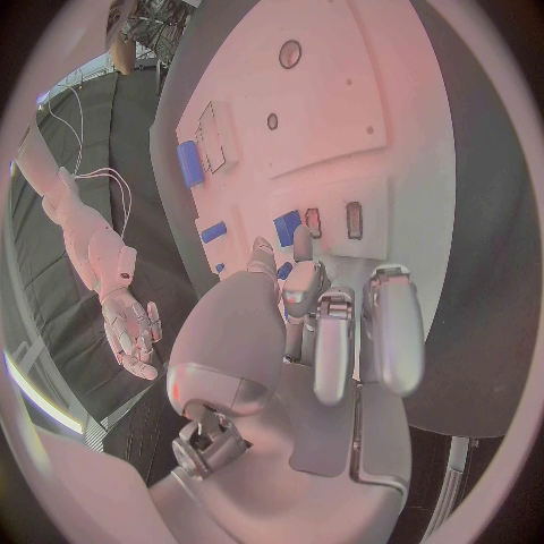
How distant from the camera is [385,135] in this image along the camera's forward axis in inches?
2.84

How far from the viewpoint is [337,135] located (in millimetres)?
89

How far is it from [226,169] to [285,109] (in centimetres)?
11.4

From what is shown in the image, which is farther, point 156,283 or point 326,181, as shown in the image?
point 156,283

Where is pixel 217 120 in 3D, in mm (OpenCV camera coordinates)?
(-68, -146, 140)

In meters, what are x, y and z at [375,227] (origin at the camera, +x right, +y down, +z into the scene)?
(0.077, -0.029, 0.100)

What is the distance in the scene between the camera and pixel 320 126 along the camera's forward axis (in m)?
0.094

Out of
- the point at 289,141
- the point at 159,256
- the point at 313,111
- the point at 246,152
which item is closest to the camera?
the point at 313,111

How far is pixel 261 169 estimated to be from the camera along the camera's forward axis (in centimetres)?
15.4

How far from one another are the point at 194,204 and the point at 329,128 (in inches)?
12.28

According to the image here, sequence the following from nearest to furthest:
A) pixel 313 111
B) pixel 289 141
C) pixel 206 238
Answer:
1. pixel 313 111
2. pixel 289 141
3. pixel 206 238

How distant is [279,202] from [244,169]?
0.063m

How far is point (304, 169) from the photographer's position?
0.125 metres

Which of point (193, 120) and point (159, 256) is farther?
point (159, 256)

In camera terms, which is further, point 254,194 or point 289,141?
point 254,194

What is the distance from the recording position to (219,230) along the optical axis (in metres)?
0.216

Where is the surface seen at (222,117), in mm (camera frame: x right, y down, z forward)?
(-62, -151, 140)

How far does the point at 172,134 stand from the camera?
262 millimetres

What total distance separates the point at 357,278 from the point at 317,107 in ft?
0.406

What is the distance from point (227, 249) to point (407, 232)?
0.243 metres

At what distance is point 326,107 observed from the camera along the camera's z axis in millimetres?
84

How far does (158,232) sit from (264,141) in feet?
3.342

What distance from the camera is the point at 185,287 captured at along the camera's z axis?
1043mm
